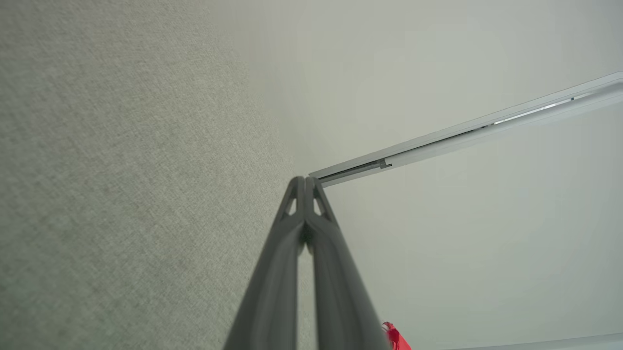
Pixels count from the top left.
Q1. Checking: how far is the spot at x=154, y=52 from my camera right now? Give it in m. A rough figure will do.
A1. Estimated at 0.20 m.

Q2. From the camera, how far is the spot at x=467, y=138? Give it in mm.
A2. The spot at x=467, y=138 sits about 664 mm away.

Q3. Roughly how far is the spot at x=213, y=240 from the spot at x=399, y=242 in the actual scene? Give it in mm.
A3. approx 829 mm

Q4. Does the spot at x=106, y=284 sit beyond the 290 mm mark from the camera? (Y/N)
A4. N

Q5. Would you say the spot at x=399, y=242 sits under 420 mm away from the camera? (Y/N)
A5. N

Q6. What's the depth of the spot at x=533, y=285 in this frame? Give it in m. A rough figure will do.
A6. Around 0.84 m.

